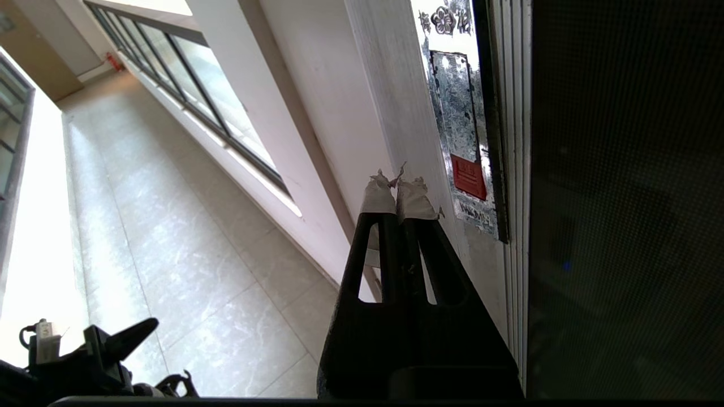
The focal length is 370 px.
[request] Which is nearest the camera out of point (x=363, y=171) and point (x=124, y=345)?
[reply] point (x=124, y=345)
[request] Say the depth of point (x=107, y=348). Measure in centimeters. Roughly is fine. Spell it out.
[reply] fifty-four centimetres
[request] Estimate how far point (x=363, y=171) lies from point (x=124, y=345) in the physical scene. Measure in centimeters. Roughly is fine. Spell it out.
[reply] forty-eight centimetres
